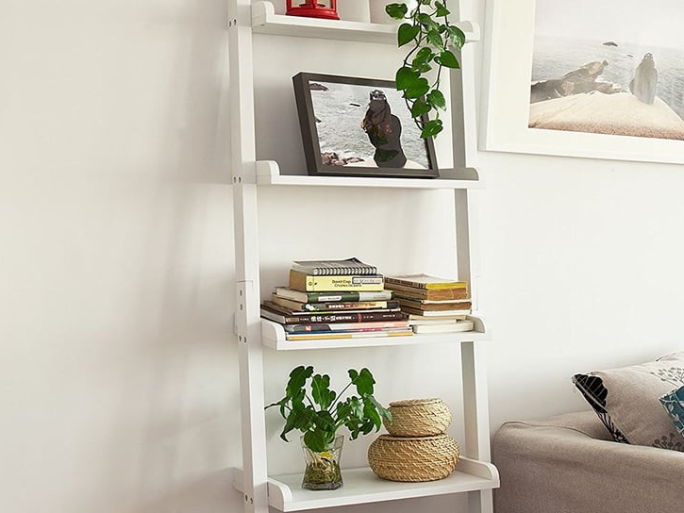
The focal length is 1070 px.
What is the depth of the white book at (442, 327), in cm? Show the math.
Opposite edges: (412, 327), (473, 325)
Physical span ≈ 13.8 cm
Apparent span = √((473 − 412)² + (327 − 325)²) = 61 px
Distance from the camera = focal length × physical span / apparent span = 1070 × 13.8 / 61 = 242.1 cm
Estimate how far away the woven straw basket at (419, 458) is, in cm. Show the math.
Opposite edges: (367, 458), (460, 458)
Physical span ≈ 20.7 cm
Apparent span = 460 − 367 = 93 px
Distance from the camera = focal length × physical span / apparent span = 1070 × 20.7 / 93 = 238.2 cm
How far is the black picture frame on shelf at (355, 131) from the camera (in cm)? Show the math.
Opposite edges: (302, 145), (434, 145)
Physical span ≈ 30.0 cm
Apparent span = 434 − 302 = 132 px
Distance from the camera = focal length × physical span / apparent span = 1070 × 30.0 / 132 = 243.2 cm
